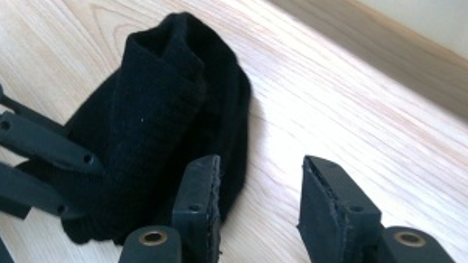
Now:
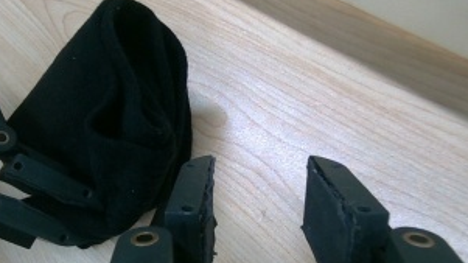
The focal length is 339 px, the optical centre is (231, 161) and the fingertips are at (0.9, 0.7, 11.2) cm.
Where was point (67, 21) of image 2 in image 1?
[118, 34]
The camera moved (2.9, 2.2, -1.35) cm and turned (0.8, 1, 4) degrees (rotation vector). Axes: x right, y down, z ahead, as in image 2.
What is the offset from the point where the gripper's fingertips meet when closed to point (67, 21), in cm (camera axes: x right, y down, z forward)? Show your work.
Match in image 1: (118, 34)
Lens distortion: small
With the camera's turn undone = (118, 34) rotated by (-0.8, -1, -4) degrees = (104, 47)
Shift in x = 104 − 67 = 37 px
Pixels from centre = 104 − 231 = -127 px
Depth = (focal length × move right − pixels from centre × move ahead) ÷ shift = (339 × 2.9 − (-127) × (-1.35)) ÷ 37 = (983.1 − 171.45) ÷ 37 = 811.65 ÷ 37 = 21.9 cm
Right of the camera ≈ -10.7 cm
Down from the camera ≈ -9.2 cm
Offset = (right, down, depth) − fingertips = (-10.7, -9.2, 21.9) − (0.9, 0.7, 11.2) = (-11.6, -9.9, 10.7) cm
Is that point where the fingertips would close? no
